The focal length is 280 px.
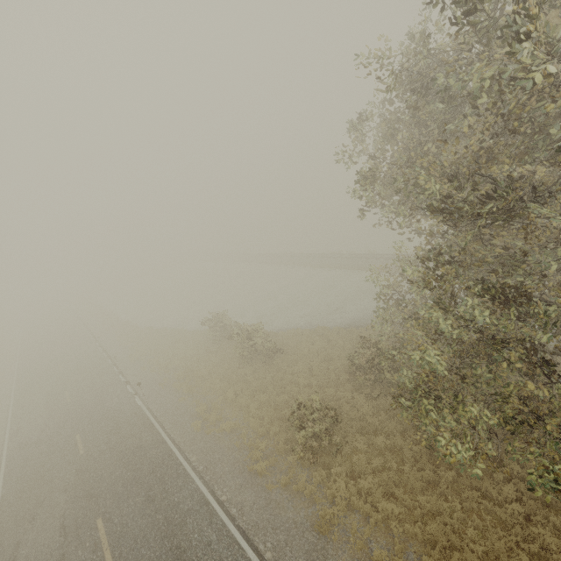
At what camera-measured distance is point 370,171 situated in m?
9.28

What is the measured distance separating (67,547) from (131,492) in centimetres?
251

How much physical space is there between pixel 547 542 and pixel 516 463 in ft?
8.26

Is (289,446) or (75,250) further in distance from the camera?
(75,250)

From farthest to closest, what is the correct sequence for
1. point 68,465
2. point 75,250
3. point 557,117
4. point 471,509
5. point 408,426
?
point 75,250
point 68,465
point 408,426
point 471,509
point 557,117

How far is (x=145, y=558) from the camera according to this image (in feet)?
32.6

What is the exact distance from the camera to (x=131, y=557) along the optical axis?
33.0ft

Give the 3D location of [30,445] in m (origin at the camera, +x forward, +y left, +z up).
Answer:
(17.34, 15.47, -10.22)

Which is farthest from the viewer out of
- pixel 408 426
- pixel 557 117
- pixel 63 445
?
pixel 63 445

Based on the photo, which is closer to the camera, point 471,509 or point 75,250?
point 471,509

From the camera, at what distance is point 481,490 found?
10.0 meters

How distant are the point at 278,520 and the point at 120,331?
30327 millimetres

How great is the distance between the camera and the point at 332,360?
19.3 meters

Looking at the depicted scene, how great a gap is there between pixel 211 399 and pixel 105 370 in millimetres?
13070

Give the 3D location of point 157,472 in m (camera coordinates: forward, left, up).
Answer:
(13.38, 5.87, -9.13)

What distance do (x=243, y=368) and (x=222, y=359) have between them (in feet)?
9.05

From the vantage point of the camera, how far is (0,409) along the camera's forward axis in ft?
75.2

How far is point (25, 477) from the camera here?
589 inches

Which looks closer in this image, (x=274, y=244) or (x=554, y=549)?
(x=554, y=549)

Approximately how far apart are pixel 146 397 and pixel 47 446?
5.68m
